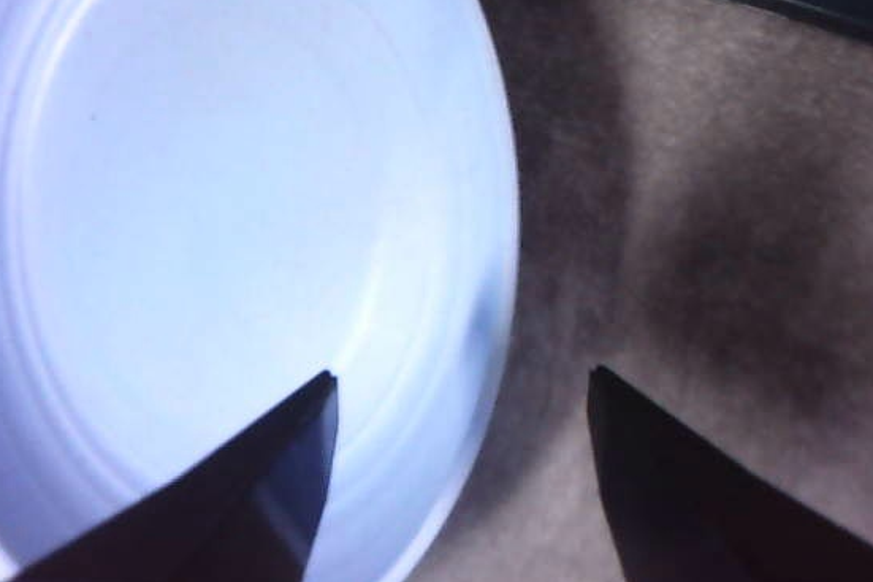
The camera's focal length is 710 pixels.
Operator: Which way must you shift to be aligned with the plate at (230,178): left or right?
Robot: left
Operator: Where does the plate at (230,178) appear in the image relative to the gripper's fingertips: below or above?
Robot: above
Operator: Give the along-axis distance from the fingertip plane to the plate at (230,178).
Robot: 6.6 centimetres
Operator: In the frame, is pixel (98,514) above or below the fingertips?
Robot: below
